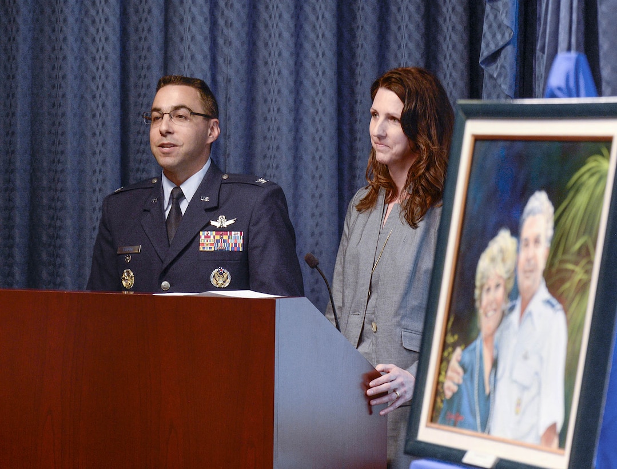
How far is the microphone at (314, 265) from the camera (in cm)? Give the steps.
Opposite edges: (305, 254), (341, 331)
True size across the view ≈ 19.9 cm
Apparent size = √((341 - 305)² + (331 - 254)²) = 85 px
Focal length ≈ 2160 px
Depth = focal length · true size / apparent size = 2160 · 19.9 / 85 = 505.7 cm
